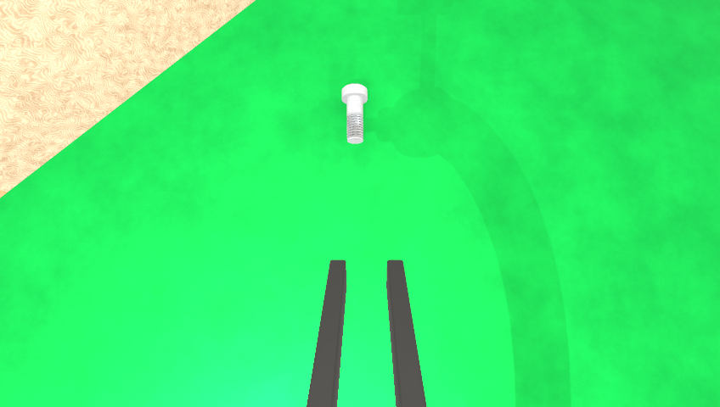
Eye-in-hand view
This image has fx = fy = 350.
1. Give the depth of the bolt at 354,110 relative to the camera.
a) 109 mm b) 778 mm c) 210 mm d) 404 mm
d
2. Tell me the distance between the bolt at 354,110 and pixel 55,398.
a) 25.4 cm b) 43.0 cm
b
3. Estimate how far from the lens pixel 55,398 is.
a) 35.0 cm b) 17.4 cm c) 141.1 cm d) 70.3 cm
a
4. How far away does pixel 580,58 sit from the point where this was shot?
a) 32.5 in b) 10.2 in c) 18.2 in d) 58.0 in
c
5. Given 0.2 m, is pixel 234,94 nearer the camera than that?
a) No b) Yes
a
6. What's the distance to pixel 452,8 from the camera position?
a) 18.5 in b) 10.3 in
a
